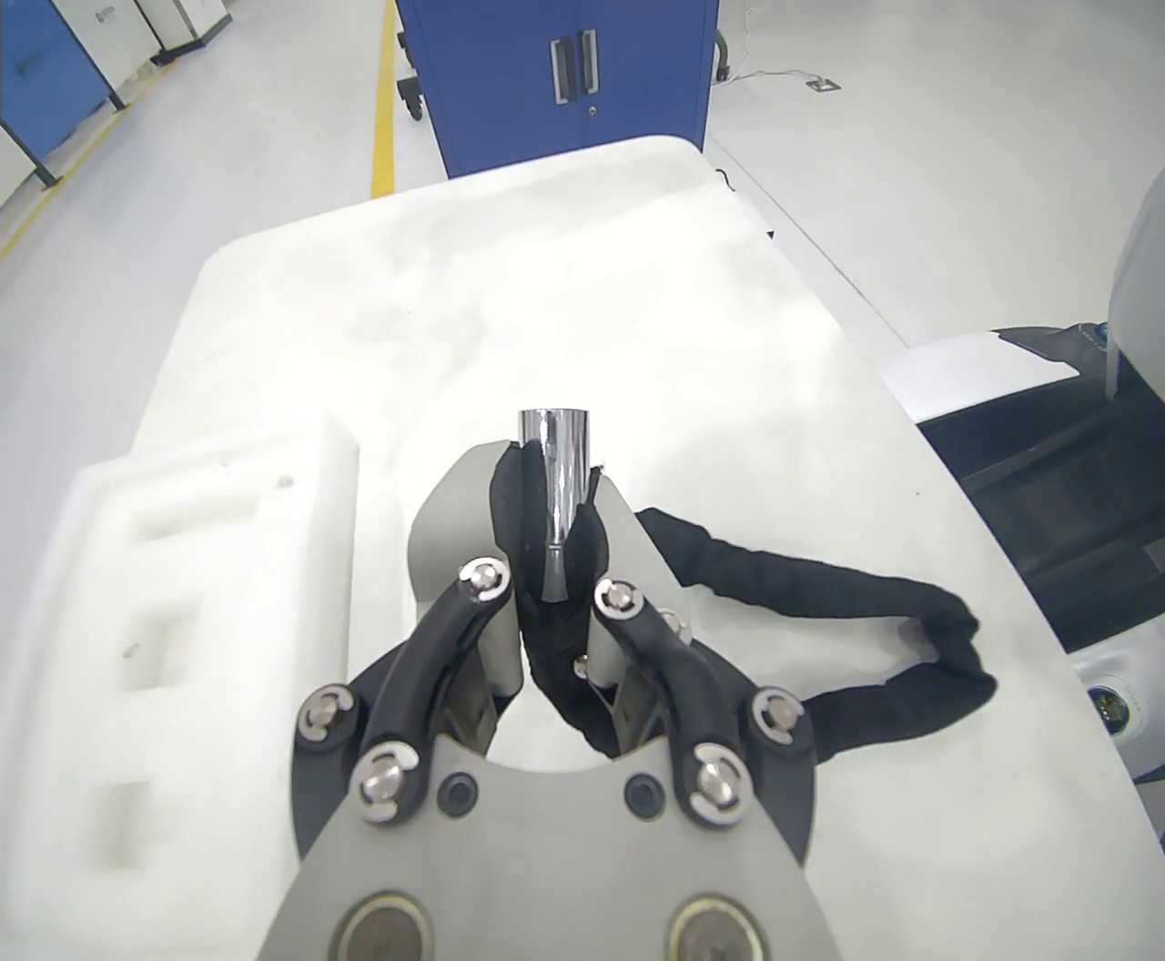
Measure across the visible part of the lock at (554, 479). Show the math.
Physical size ≈ 5.1 cm
Endpoints: (552, 408), (560, 600)
Apparent size = √((560 − 552)² + (600 − 408)²) = 192 px
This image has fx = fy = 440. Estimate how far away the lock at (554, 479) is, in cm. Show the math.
Distance = focal length × physical size ÷ apparent size = 440 × 5.1 ÷ 192 = 11.7 cm
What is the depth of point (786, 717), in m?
0.07
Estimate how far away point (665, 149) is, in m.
0.48
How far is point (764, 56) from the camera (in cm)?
197.8
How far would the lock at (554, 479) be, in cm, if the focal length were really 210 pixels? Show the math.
Distance = focal length × physical size ÷ apparent size = 210 × 5.1 ÷ 192 = 5.6 cm
